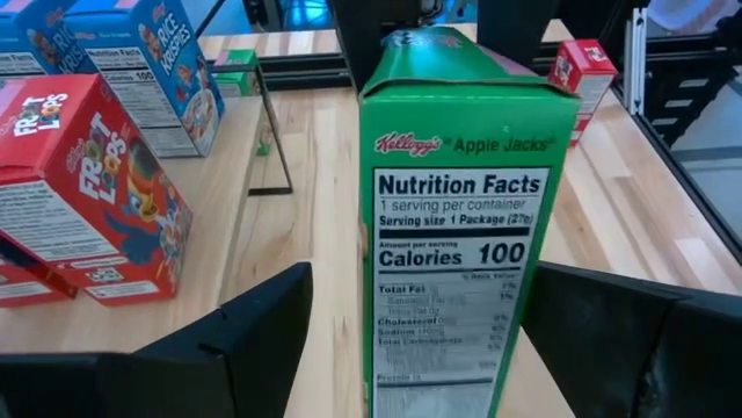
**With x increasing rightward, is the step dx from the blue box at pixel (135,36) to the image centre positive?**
yes

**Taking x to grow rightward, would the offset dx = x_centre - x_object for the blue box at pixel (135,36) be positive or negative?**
positive

